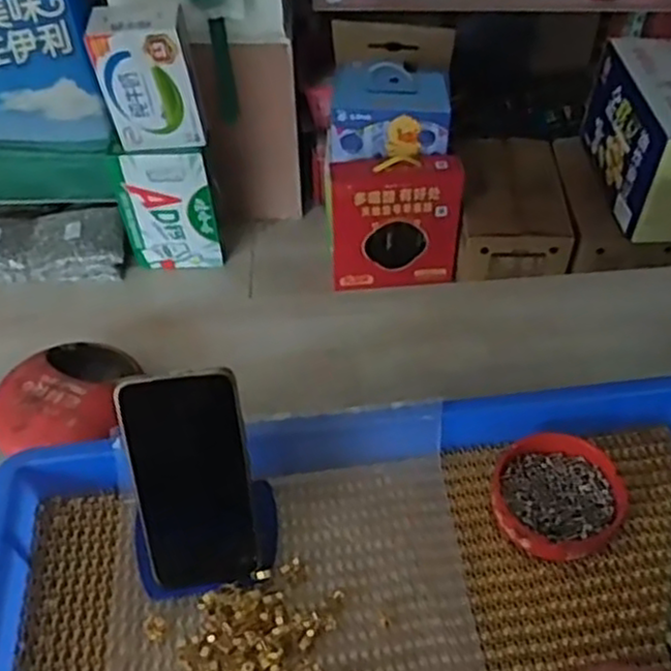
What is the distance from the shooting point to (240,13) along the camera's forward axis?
1684 mm

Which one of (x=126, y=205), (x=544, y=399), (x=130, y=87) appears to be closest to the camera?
(x=544, y=399)

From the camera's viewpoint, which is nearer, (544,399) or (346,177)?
(544,399)

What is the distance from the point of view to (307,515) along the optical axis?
0.572 meters

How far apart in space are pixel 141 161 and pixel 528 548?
1434mm

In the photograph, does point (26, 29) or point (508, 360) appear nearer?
point (508, 360)

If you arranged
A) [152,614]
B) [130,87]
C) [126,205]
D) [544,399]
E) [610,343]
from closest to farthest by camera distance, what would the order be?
[152,614] → [544,399] → [610,343] → [130,87] → [126,205]

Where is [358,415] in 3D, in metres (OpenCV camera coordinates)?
(0.019, 0.063, 0.580)

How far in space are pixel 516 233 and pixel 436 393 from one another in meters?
1.060

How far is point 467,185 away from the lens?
1735 mm

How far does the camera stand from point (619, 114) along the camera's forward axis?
1.667m

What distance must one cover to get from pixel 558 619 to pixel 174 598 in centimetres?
27.6

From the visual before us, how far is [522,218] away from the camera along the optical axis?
1790mm

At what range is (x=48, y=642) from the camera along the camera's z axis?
506 millimetres

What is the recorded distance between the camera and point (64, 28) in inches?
65.48

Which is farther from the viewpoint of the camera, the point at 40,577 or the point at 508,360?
the point at 508,360

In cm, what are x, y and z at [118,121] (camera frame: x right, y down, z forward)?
(-47.1, -46.4, 168.4)

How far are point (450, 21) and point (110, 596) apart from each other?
176.1 centimetres

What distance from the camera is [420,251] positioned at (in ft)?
6.029

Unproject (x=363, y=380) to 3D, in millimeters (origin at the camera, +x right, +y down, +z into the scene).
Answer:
(28, 46, 727)

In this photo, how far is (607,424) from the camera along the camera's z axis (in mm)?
624

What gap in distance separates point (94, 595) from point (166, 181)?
4.466 feet

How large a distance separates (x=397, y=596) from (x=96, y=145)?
158.8cm
